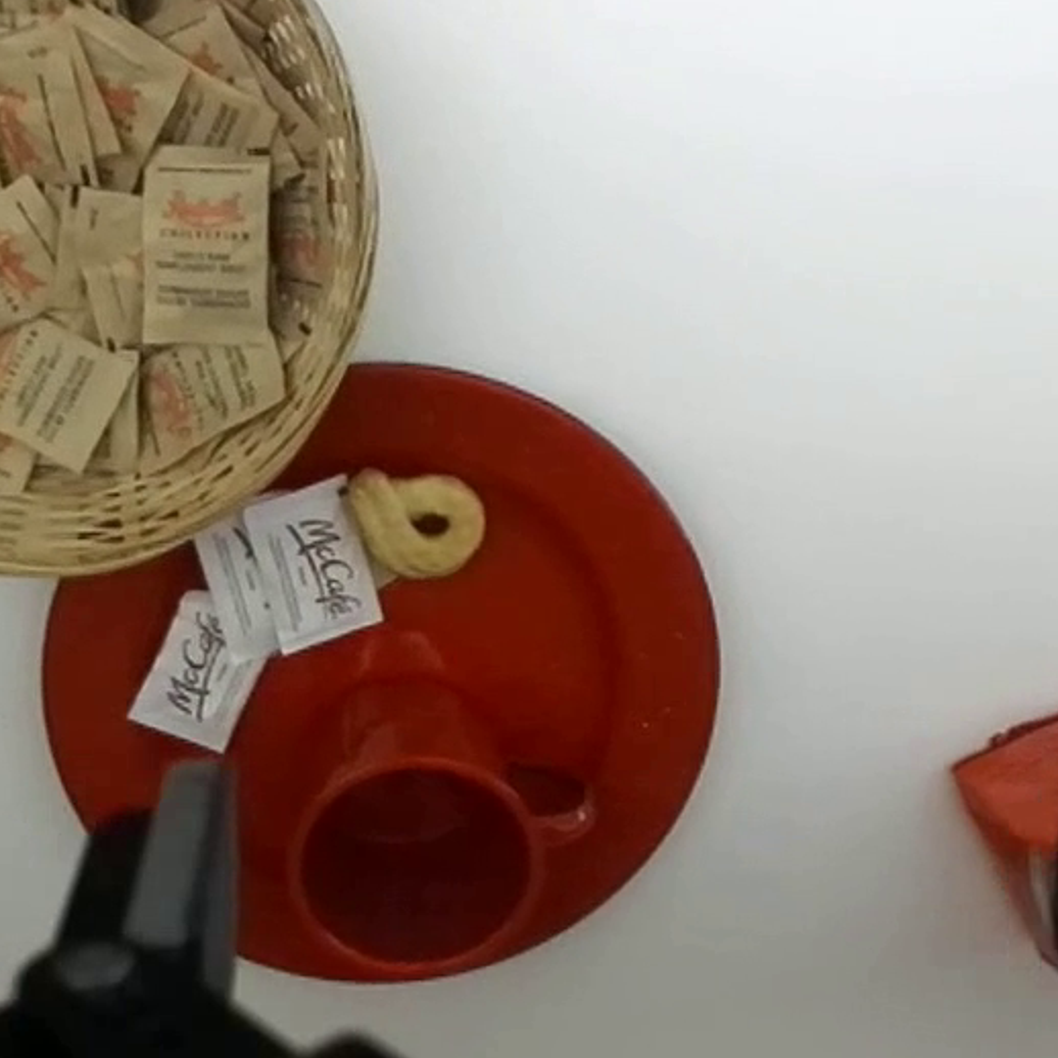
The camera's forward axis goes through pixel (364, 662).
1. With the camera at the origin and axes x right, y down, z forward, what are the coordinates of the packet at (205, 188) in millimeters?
(-49, -151, 483)
